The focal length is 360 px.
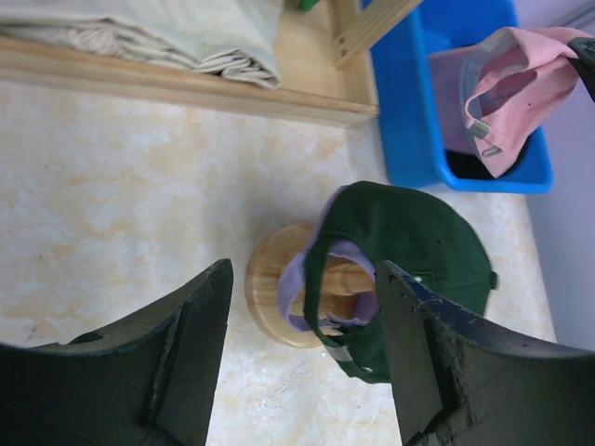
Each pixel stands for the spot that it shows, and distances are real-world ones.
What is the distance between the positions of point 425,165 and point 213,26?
0.323 m

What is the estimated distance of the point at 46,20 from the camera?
1.021ft

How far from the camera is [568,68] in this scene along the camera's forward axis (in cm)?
39.7

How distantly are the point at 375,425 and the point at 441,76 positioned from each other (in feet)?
1.607

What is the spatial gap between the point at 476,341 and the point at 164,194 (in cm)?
38.7

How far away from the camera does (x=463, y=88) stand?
467 millimetres

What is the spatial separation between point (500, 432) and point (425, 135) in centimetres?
48.1

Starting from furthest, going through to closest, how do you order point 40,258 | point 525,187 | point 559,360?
point 525,187 > point 40,258 > point 559,360

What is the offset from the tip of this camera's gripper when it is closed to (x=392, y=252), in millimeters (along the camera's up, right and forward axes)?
(-2, 64, 113)

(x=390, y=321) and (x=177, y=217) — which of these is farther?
(x=177, y=217)

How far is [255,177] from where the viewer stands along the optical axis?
0.467m

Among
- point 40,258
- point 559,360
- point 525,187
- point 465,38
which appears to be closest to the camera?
point 559,360

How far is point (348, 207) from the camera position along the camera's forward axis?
29.0cm

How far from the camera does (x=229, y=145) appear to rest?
45.6 cm

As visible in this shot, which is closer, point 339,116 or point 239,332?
point 239,332

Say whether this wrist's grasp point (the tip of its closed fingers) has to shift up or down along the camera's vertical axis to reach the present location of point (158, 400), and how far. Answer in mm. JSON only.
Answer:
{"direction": "down", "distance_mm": 18}

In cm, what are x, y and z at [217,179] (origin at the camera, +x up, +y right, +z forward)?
(5.3, -10.3, 44.0)

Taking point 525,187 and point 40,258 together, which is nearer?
point 40,258

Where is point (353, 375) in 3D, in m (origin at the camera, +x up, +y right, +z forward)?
(-0.122, 0.041, 0.291)

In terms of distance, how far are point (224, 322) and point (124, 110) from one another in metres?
0.351

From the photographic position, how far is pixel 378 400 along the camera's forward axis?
50.3 cm

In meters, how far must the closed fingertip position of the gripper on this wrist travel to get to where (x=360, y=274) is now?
0.196

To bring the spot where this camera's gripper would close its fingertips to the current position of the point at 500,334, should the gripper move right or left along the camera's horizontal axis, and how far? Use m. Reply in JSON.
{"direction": "right", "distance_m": 0.040}

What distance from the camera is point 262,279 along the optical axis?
0.423m

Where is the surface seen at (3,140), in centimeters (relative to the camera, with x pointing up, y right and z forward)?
(7.8, -28.0, 33.7)

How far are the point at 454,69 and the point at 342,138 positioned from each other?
0.585 feet

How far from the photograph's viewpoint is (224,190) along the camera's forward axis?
1.450 feet
